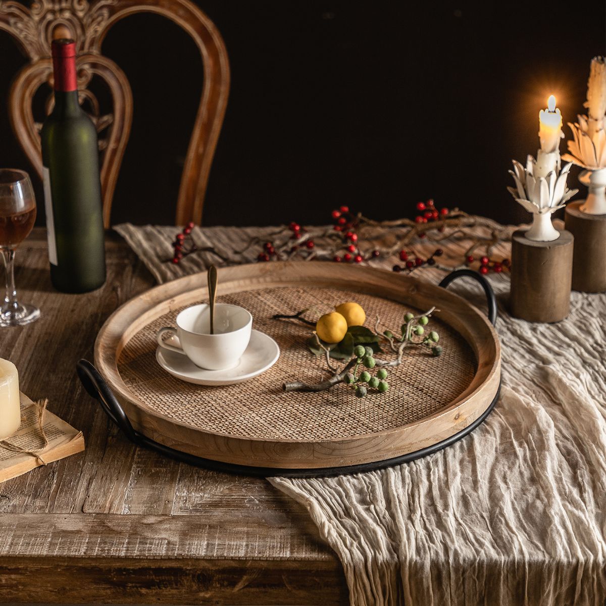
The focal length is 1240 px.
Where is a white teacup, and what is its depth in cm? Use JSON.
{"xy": [208, 343], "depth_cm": 127.3}
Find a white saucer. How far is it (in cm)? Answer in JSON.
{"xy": [239, 373], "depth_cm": 130.0}
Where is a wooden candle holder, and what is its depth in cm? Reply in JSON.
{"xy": [541, 278], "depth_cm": 146.9}
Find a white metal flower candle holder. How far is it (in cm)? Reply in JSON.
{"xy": [540, 196], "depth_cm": 146.5}
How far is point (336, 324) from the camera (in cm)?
137.1
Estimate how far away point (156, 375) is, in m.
1.32
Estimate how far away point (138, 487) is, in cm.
117.0
